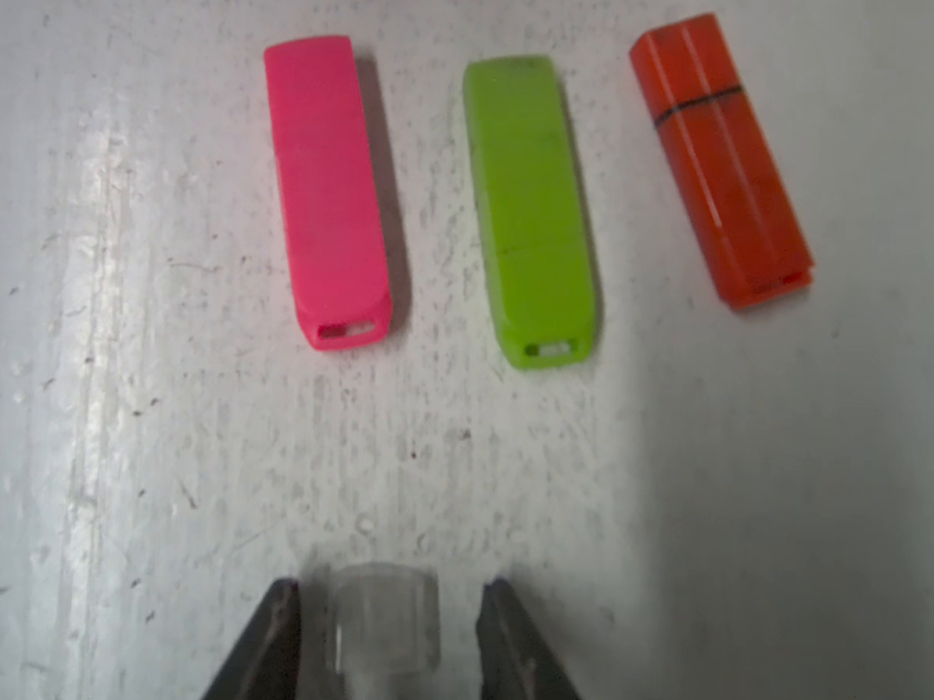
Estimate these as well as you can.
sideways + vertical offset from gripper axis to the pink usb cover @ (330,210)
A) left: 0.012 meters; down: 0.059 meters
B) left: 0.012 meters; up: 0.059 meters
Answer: B
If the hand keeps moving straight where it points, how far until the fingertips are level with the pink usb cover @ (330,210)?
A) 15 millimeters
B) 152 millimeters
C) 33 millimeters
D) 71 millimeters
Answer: C
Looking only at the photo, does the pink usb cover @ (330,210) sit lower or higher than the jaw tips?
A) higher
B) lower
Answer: A
